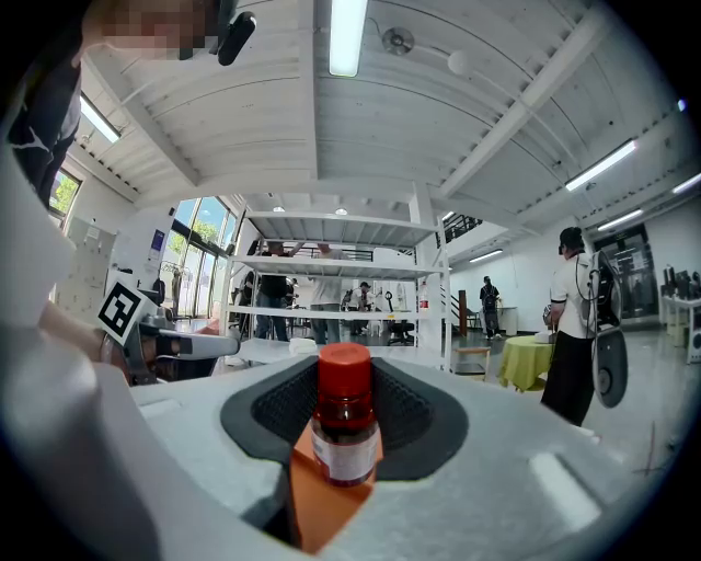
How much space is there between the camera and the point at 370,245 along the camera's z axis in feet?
6.670

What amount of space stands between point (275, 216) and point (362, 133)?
1.323 metres

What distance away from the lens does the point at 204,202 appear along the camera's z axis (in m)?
4.318

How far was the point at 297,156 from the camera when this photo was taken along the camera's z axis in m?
1.789

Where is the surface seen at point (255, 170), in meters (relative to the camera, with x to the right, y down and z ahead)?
(-1.331, -1.549, 1.953)

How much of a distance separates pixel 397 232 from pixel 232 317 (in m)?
5.709

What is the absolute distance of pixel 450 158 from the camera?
5.371 ft

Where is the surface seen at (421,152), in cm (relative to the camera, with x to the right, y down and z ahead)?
(89.9, -154.3, 165.7)

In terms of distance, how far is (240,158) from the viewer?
169.4 cm

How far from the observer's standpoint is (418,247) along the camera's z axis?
1.971m

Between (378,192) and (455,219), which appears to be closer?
(378,192)

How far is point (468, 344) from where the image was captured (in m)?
2.765

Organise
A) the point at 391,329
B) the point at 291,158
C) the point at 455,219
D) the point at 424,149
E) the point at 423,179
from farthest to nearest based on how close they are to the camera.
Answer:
the point at 455,219 → the point at 391,329 → the point at 423,179 → the point at 291,158 → the point at 424,149

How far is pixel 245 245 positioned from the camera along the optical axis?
6857mm

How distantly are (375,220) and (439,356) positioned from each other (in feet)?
4.788

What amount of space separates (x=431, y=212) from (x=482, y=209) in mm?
1234

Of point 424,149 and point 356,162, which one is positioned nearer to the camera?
point 424,149
